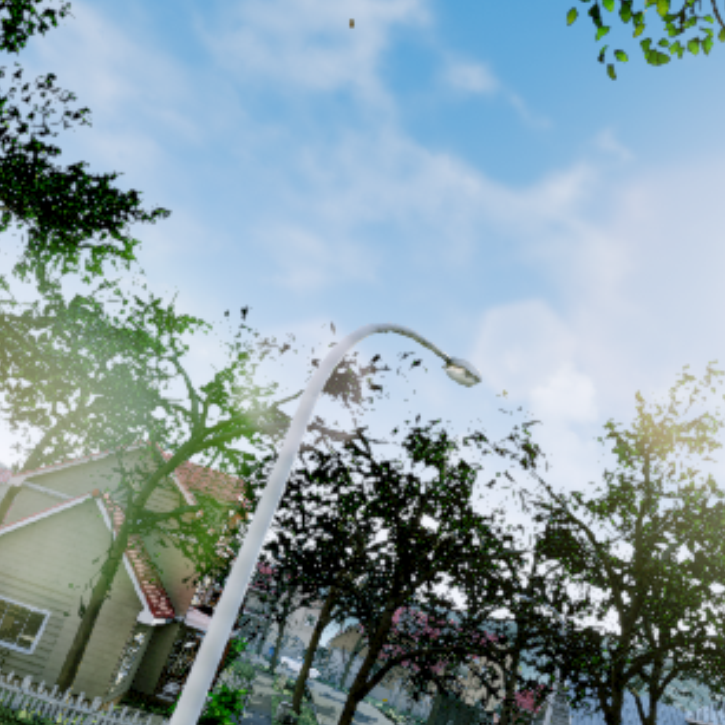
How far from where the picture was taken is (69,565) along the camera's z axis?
26682mm

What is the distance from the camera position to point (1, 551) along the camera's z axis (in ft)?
87.4

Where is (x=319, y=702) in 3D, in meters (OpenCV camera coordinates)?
(-2.68, 24.41, 54.49)

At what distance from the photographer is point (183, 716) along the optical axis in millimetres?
7092

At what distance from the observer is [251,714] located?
122 ft

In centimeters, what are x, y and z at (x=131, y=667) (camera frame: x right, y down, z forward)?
(-824, 1116, 2846)

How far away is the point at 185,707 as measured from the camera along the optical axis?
7.12 m

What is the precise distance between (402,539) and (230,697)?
27.2 feet

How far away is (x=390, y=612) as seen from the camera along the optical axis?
20828mm

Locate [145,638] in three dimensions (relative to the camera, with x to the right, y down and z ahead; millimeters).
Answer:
(-7954, 10427, 29270)

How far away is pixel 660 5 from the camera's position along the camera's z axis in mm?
10706

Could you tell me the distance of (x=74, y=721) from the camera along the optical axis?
74.9 feet

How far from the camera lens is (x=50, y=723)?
70.4 ft
